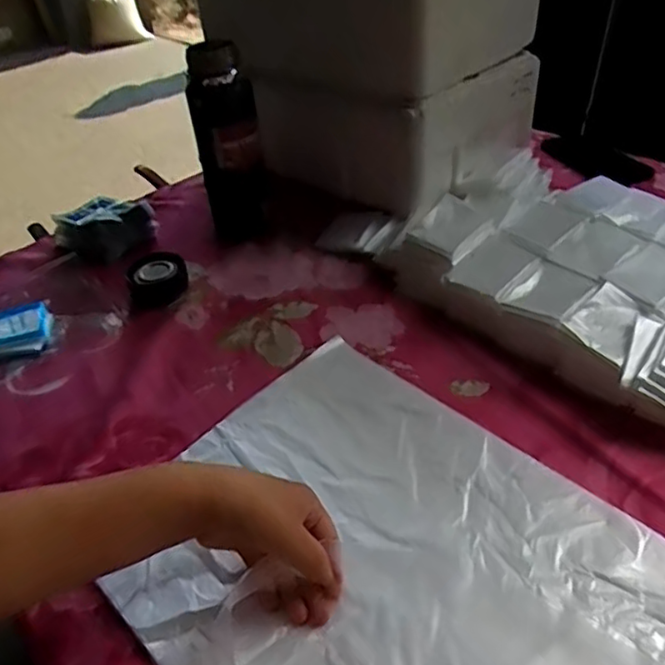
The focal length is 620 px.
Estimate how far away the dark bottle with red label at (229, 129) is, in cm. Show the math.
Endpoints: (206, 40), (249, 237)
True size ≈ 24.7 cm
Apparent size = √((249 - 206)² + (237 - 40)²) = 202 px
Distance from the camera = focal length · true size / apparent size = 620 · 24.7 / 202 = 75.8 cm
